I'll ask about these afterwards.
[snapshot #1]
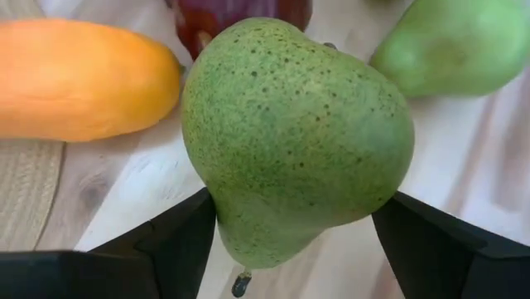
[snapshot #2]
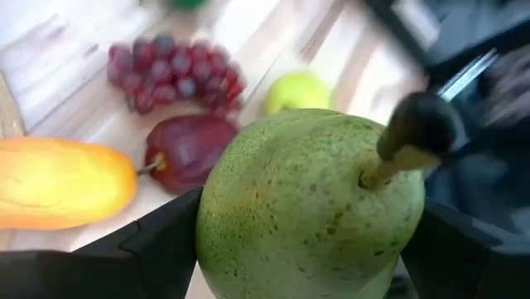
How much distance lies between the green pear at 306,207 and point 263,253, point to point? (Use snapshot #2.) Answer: 1.8cm.
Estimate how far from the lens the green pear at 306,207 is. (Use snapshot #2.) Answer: 6.6cm.
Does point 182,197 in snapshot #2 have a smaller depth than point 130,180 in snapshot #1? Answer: Yes.
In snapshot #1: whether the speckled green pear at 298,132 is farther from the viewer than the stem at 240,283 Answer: No.
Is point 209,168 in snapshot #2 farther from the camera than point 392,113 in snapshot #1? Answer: Yes.
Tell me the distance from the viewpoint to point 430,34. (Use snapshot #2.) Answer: 60.5cm.
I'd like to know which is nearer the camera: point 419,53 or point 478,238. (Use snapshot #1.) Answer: Point 478,238.
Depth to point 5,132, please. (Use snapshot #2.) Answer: 19.2cm.
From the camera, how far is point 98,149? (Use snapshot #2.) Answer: 19.0cm.
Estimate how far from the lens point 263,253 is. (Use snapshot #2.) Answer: 7.1cm.
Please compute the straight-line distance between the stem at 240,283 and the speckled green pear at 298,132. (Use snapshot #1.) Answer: 13.1cm.
